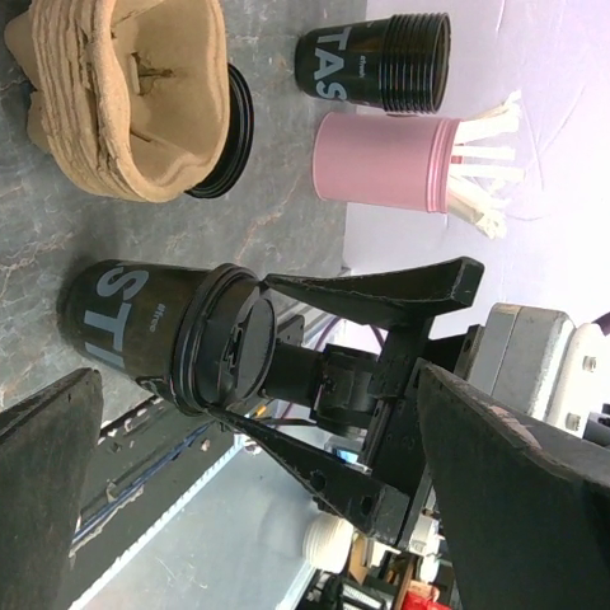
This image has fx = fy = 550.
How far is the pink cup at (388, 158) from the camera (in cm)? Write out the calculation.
True span ≈ 15.1 cm
Edges: (315, 150), (448, 166)
Span in pixels = √((448 − 315)² + (166 − 150)²) = 134 px
Depth = focal length × true span / span in pixels = 550 × 15.1 / 134 = 62.0 cm
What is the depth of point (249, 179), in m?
0.516
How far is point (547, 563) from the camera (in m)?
0.080
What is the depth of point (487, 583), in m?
0.102
